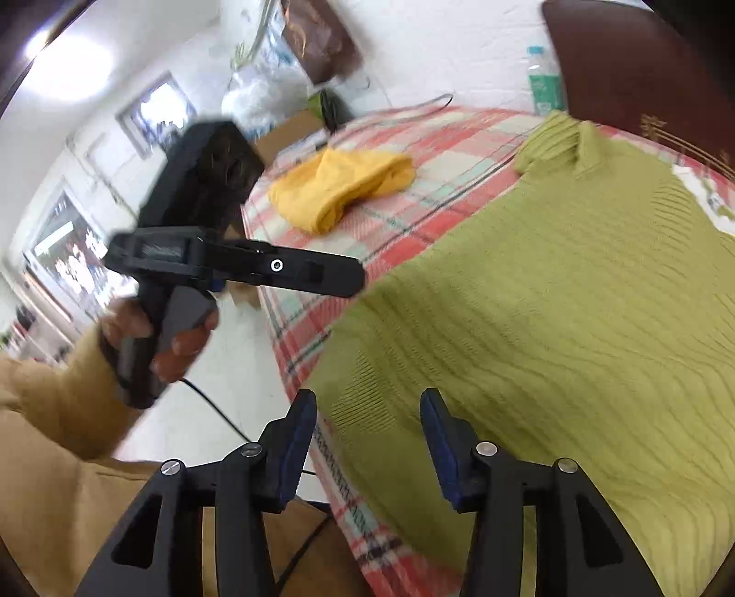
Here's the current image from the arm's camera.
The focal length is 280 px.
The surface at 170,240 or the surface at 266,198: which one is farther away from the camera? The surface at 266,198 is deeper.
Distance from the surface at 170,240 to the surface at 544,267 in centimetres? Roughly is fine. Roughly 25cm.
How far away does the surface at 511,533 sit from the point where this was shot in centimetres? Roughly is fine. Roughly 5cm.
Please estimate how far the surface at 585,393 lies from the surface at 511,533. Report lengths in centimetres. Roughly is fine. I'd say 11cm.
How far off is the surface at 494,319 from whoever took this picture in centimetres? Roughly is fine. 17cm, roughly.
